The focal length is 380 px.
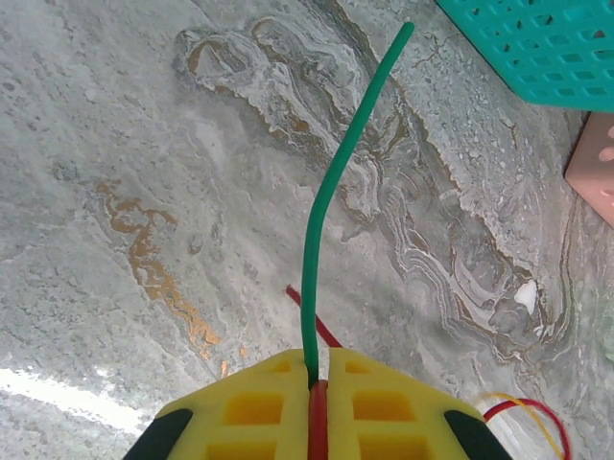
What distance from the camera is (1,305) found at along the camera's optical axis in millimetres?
115

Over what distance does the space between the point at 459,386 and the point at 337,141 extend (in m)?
0.151

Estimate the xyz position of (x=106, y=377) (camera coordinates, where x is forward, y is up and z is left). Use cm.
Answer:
(13.0, -5.1, 7.2)

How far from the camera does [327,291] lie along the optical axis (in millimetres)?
165

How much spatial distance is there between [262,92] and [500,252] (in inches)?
6.12

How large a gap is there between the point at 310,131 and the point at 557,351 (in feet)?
0.726

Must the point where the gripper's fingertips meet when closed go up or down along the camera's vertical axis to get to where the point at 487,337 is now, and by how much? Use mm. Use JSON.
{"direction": "down", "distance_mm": 26}

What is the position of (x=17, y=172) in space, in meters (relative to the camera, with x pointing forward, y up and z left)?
(0.113, 0.018, 0.089)

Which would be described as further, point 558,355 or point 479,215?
point 558,355

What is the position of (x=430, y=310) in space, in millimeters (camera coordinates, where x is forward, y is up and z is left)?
(192, -41, -60)

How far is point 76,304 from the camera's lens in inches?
4.87

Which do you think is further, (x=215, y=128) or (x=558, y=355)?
(x=558, y=355)

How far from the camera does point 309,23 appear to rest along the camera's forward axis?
0.484 ft

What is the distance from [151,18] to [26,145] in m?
0.057

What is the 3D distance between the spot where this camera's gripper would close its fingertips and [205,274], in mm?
66

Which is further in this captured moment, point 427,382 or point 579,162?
point 579,162

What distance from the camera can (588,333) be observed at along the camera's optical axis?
258 mm

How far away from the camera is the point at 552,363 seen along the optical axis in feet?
0.798

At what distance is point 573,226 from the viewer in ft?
0.775

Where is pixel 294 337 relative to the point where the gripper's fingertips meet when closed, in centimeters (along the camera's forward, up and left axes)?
(6.7, -1.1, 0.9)

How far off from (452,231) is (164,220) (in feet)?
0.451

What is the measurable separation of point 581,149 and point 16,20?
0.271 metres

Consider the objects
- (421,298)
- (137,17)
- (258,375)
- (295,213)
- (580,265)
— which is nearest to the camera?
(258,375)

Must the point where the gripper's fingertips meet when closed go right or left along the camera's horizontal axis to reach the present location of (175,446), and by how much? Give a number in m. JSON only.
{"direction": "left", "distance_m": 0.021}

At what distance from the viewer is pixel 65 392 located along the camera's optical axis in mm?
125

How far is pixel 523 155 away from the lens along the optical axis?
0.209m

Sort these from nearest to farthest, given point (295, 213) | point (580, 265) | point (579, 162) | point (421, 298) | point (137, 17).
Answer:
point (137, 17)
point (295, 213)
point (421, 298)
point (579, 162)
point (580, 265)
